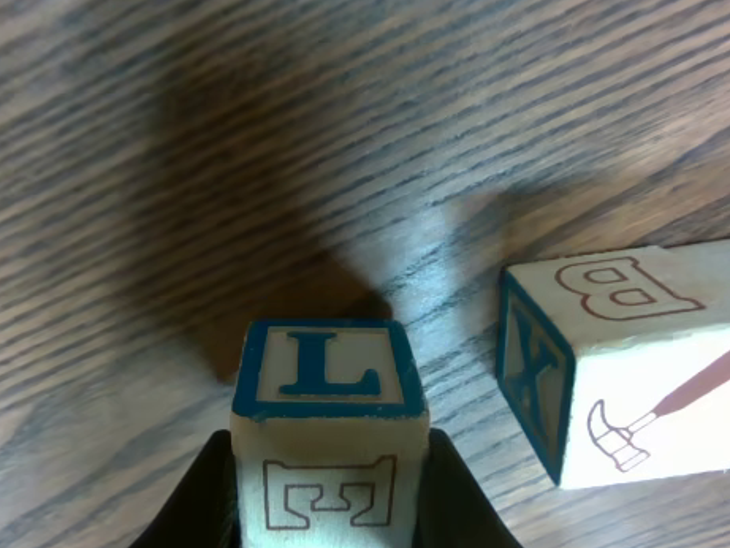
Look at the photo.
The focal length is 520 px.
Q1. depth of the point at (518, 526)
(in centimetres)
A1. 13.7

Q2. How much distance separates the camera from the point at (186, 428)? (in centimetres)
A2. 10.9

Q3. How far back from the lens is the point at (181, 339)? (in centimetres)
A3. 9.9

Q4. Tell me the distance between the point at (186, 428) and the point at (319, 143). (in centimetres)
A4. 6.8

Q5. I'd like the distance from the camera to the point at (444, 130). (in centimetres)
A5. 8.8

